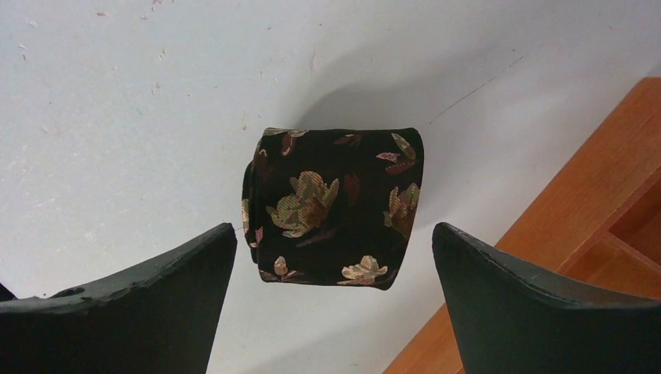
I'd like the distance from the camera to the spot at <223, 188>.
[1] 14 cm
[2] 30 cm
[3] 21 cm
3
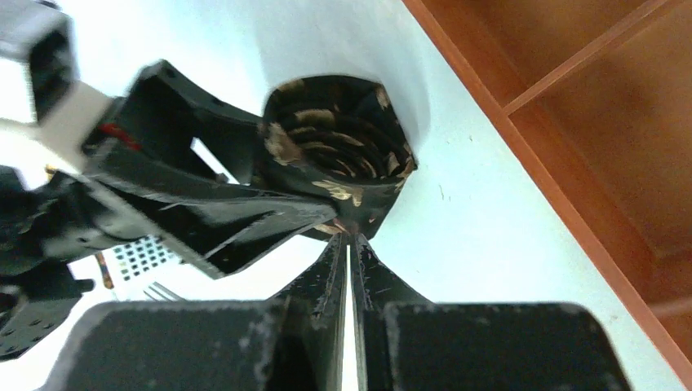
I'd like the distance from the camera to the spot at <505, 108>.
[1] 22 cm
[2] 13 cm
2
